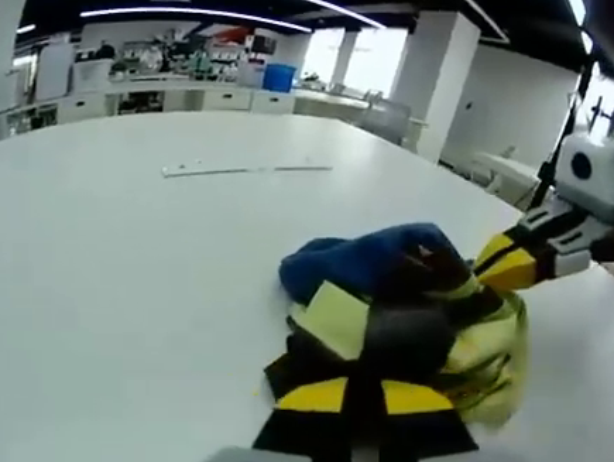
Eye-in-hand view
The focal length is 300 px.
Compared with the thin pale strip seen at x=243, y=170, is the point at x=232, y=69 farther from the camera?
Yes
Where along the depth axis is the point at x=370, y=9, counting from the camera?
4.52 m
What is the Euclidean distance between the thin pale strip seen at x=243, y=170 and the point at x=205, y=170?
0.06 m
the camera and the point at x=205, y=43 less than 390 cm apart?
No
